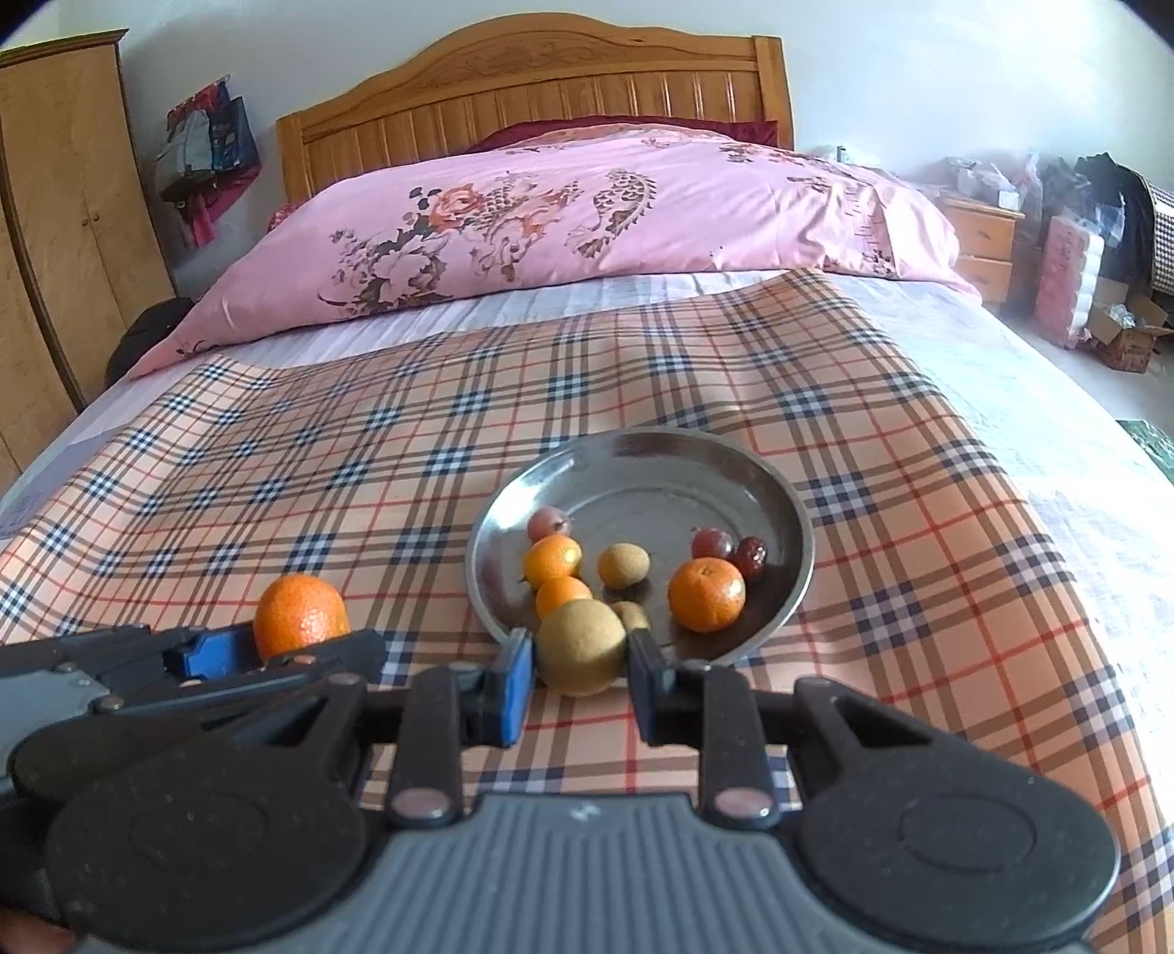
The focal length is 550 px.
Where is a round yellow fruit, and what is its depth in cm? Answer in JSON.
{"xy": [580, 637], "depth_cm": 13.4}
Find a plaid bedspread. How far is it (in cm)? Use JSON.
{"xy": [356, 472], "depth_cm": 47.0}
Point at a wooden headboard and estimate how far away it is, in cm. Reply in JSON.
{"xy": [503, 71], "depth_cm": 147.3}
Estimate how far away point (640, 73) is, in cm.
146.4
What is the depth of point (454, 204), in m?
0.816
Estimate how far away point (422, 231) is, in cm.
80.7
